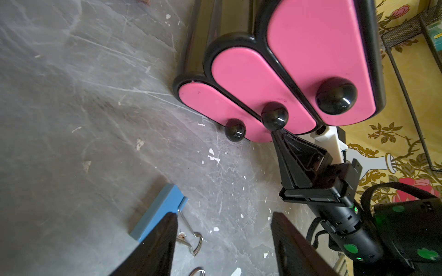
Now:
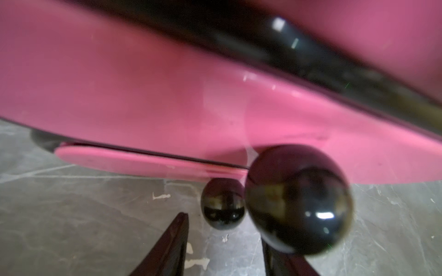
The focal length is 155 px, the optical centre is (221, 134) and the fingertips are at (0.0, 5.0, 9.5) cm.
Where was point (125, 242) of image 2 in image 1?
[187, 140]
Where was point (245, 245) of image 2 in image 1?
[233, 159]
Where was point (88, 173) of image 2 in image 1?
[170, 101]
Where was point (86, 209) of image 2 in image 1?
[171, 119]
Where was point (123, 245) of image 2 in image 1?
[187, 141]
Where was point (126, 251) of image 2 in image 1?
[188, 144]
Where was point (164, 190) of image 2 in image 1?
[202, 122]
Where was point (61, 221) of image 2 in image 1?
[161, 121]
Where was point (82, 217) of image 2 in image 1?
[169, 122]
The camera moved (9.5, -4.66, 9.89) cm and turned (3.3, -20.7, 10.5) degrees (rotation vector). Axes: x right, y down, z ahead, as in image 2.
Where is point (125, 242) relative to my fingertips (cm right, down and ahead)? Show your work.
Same point in image 1: (187, 140)
Lens distortion: small
With the camera's turn undone = (187, 140) rotated by (-3.3, 20.7, -10.5) degrees = (246, 150)
Parallax in x = 246 - 125 = 121 px
Pixels from centre = 246 - 221 = 25 px
Depth = (focal length × move right - pixels from centre × move ahead) / parallax = (155 × 9.5 - 25 × 9.89) / 121 = (1472.5 - 247.25) / 121 = 1225.25 / 121 = 10.1 cm
Right of the camera ≈ -6.4 cm
Down from the camera ≈ 6.7 cm
From the fingertips = (right, down, depth) - fingertips = (-6.4, 6.7, 10.1) - (0.0, 5.0, 9.5) = (-6.4, 1.7, 0.6) cm
Would closing now pinch that exact spot? no
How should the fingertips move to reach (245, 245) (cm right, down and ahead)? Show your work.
Same point in image 1: (233, 159)
Lens distortion: small
With the camera's turn undone = (233, 159) rotated by (-3.3, 20.7, -10.5) degrees = (300, 163)
Parallax in y = 163 - 245 = -82 px
Pixels from centre = 163 - 134 = 29 px
Depth = (focal length × move down - pixels from centre × move ahead) / parallax = (155 × (-4.66) - 29 × 9.89) / (-82) = (-722.3 - 286.81) / (-82) = -1009.11 / (-82) = 12.3 cm
Right of the camera ≈ 1.8 cm
Down from the camera ≈ 8.4 cm
From the fingertips = (right, down, depth) - fingertips = (1.8, 8.4, 12.3) - (0.0, 5.0, 9.5) = (1.8, 3.4, 2.8) cm
Would closing now pinch that exact spot? no
